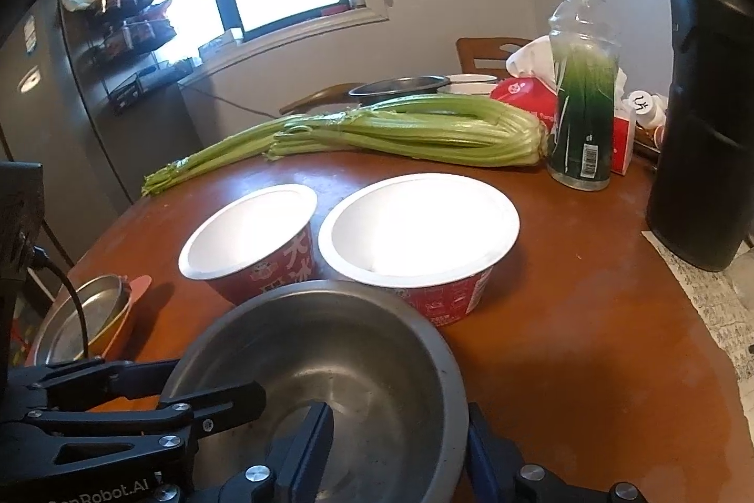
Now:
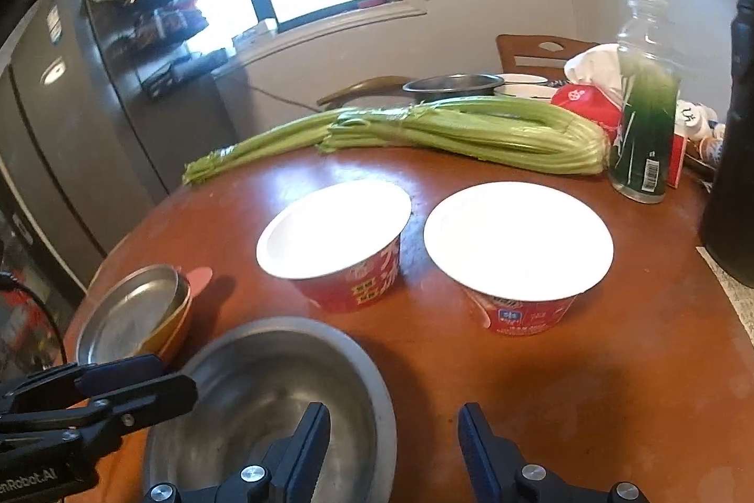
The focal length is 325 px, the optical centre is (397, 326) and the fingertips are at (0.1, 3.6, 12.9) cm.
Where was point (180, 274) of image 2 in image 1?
[124, 283]
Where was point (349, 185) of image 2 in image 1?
[275, 190]
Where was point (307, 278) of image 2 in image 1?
[216, 278]
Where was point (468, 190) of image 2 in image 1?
[378, 184]
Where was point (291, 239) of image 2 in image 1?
[215, 243]
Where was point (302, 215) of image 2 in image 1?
[226, 221]
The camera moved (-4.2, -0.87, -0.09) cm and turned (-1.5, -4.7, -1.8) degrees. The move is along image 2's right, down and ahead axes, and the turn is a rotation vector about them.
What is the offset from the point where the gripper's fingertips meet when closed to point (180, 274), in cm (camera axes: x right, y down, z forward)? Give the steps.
In image 1: (124, 283)
Lens distortion: too large to triangulate
Depth by eye: about 25.2 cm
Right of the camera: about -20.4 cm
Down from the camera: about -4.8 cm
From the fingertips = (right, down, depth) - fingertips = (-20.4, -4.8, 25.2) - (0.1, 3.6, 12.9) = (-20.5, -8.4, 12.3) cm
Between the fingers? no
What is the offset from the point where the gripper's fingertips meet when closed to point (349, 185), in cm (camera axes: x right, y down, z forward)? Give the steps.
In image 1: (275, 190)
Lens distortion: too large to triangulate
Depth by eye: about 23.7 cm
Right of the camera: about -3.7 cm
Down from the camera: about -11.0 cm
From the fingertips = (right, down, depth) - fingertips = (-3.7, -11.0, 23.7) - (0.1, 3.6, 12.9) = (-3.8, -14.6, 10.8) cm
Between the fingers? no
